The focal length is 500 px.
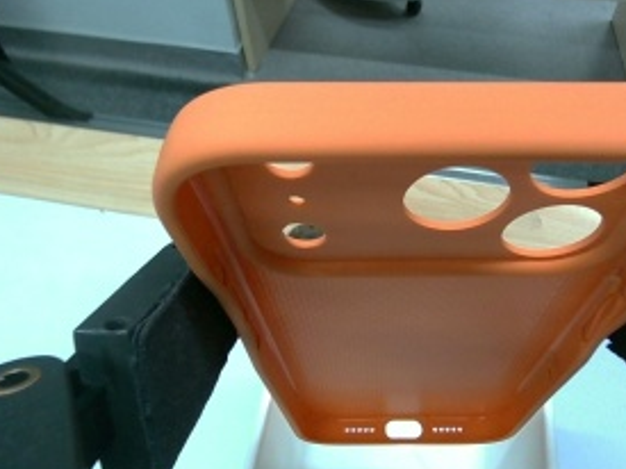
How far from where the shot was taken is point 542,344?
104 millimetres

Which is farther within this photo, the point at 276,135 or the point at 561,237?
the point at 561,237

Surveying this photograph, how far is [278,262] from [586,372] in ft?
0.803

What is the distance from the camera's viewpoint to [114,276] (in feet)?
1.070

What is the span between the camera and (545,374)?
0.382 ft

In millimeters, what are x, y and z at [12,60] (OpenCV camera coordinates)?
(-916, -538, 1634)

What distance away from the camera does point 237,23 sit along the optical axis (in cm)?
141.4

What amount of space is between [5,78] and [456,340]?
1564 mm

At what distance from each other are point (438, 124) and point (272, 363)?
8.0 cm

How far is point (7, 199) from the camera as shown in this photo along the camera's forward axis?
0.375 meters

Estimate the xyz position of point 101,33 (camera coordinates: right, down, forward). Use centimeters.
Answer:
(-62.1, -59.9, 153.9)

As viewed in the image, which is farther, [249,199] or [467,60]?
[467,60]

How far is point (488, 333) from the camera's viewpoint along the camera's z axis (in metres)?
0.099

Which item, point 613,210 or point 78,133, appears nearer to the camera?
point 613,210

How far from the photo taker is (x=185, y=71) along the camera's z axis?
5.096ft

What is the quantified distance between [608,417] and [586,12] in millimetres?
1874

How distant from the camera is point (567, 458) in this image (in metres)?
0.232
